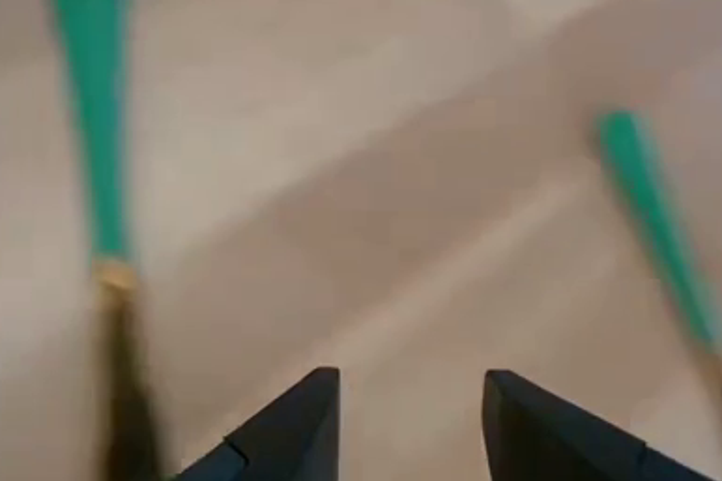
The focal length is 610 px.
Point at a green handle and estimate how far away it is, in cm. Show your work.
Pixel: (633, 161)
Endpoints: (613, 112), (703, 346)
Size in pixels = √((703 - 613)² + (346 - 112)²) = 251 px
True size ≈ 10.2 cm
Depth = focal length × true size / size in pixels = 610 × 10.2 / 251 = 24.8 cm
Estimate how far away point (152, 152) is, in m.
0.179
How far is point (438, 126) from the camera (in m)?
0.214
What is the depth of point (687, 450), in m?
0.235
